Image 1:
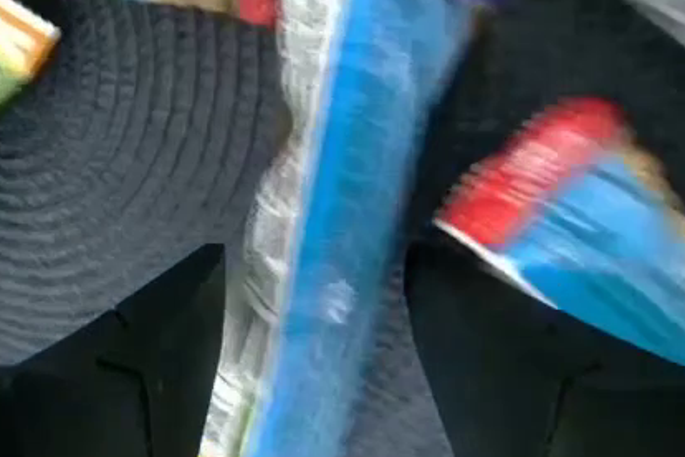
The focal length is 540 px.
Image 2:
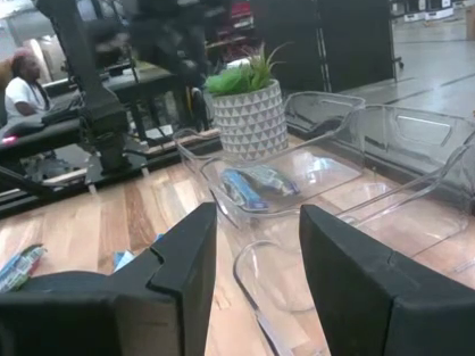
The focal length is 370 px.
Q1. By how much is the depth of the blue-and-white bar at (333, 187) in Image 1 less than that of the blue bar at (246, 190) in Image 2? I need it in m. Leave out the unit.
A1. 0.44

